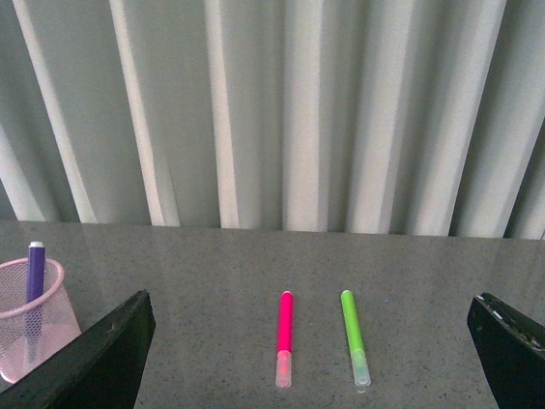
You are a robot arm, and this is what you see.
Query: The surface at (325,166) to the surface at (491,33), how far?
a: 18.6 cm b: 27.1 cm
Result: b
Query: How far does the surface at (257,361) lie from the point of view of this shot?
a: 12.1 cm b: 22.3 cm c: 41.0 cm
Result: c
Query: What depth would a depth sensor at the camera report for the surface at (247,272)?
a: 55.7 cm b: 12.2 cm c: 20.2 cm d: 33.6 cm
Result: a
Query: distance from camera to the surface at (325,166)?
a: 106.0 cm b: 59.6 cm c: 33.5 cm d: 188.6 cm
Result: b
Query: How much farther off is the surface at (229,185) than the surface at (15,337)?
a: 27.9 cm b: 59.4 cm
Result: a
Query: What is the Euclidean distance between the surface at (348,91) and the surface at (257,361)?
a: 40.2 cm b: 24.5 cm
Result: a
